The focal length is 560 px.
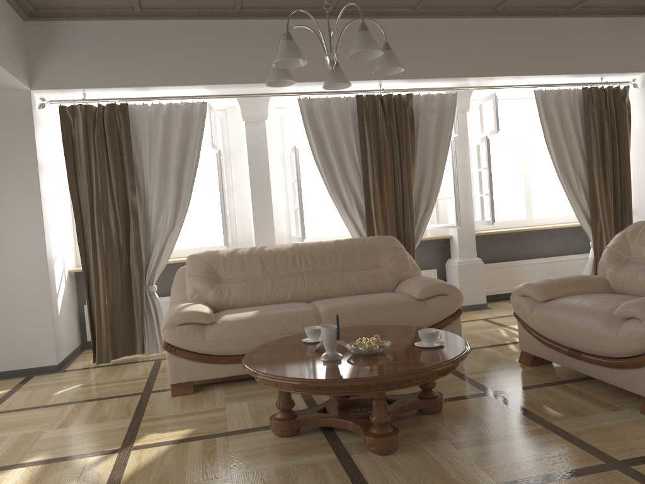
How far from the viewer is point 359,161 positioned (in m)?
5.25

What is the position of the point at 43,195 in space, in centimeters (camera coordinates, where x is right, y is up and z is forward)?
(-230, 39, 462)

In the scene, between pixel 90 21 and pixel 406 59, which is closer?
pixel 90 21

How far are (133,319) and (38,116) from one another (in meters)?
1.89

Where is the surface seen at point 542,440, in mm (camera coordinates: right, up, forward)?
(985, -889, 2506)

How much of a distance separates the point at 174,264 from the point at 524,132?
13.9ft

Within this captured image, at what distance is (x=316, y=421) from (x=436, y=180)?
10.6 feet

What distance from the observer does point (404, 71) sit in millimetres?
5147

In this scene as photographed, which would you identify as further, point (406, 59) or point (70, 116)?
point (406, 59)

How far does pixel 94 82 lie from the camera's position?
4.60m

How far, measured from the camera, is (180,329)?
360 cm

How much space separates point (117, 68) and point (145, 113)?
43 cm

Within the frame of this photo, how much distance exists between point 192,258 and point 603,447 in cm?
307

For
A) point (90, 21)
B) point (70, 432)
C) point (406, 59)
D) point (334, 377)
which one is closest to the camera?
point (334, 377)

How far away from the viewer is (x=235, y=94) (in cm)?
494

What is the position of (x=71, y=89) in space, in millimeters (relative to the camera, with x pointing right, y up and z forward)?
(-2054, 1250, 4570)

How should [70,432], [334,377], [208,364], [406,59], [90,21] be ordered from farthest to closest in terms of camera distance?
1. [406,59]
2. [90,21]
3. [208,364]
4. [70,432]
5. [334,377]

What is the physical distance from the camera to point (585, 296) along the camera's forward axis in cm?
336

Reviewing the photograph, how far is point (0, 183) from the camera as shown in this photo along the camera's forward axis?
176 inches

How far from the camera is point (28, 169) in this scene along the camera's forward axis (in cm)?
451

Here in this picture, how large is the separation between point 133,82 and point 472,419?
12.2 feet

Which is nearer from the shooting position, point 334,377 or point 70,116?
point 334,377

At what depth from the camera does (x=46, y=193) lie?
4696 mm
